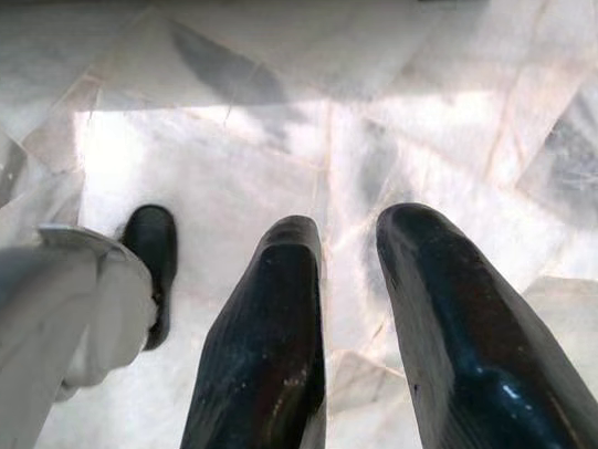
Range to pixel x=88, y=149? About 59.6cm
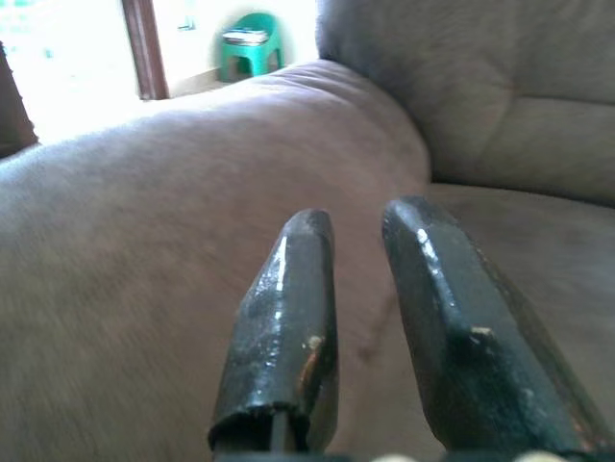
Range to pixel x=195, y=228? About 19.9cm
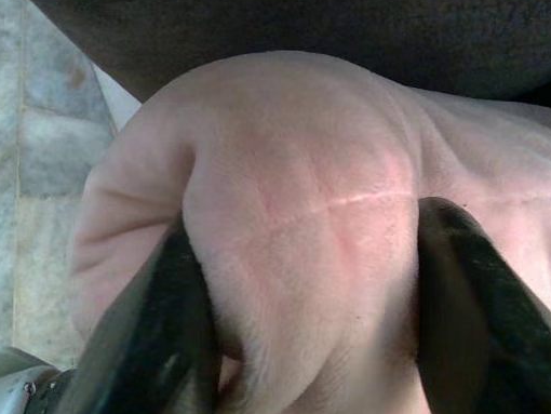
Range to pixel x=45, y=262? About 37.4cm
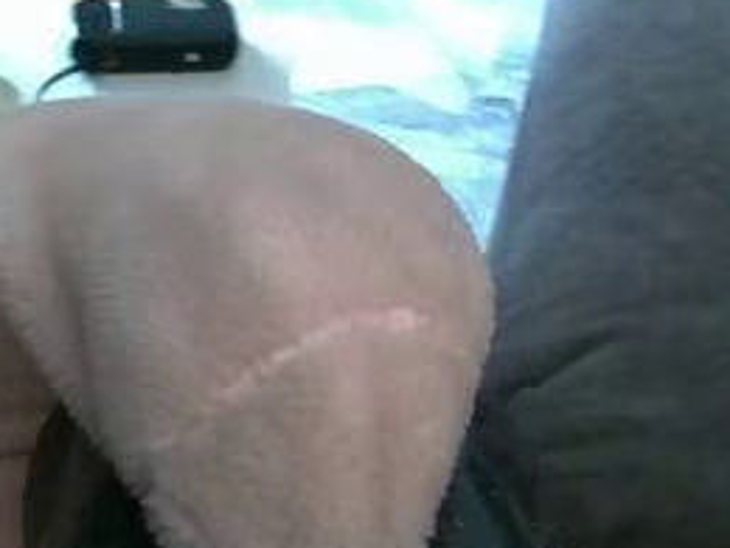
Range to pixel x=391, y=220? About 7.3cm
